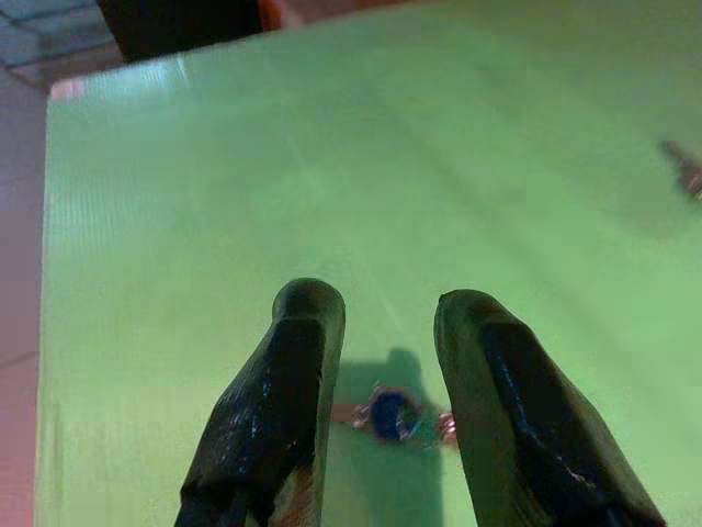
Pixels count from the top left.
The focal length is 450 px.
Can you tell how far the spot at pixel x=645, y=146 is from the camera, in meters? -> 0.266 meters
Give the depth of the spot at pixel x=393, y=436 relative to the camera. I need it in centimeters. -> 16.4 centimeters
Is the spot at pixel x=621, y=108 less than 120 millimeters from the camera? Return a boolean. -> false
